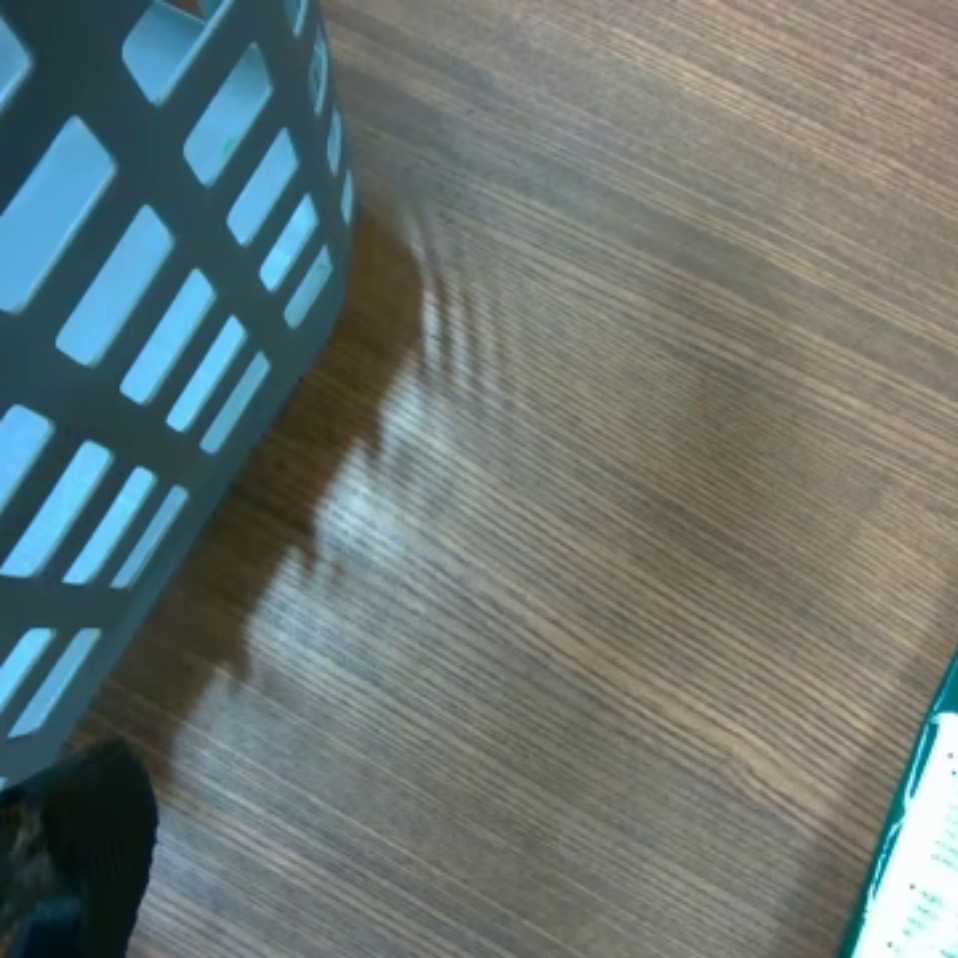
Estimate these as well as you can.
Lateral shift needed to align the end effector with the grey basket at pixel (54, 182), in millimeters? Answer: left 75
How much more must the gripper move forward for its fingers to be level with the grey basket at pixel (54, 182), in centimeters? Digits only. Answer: 5.2
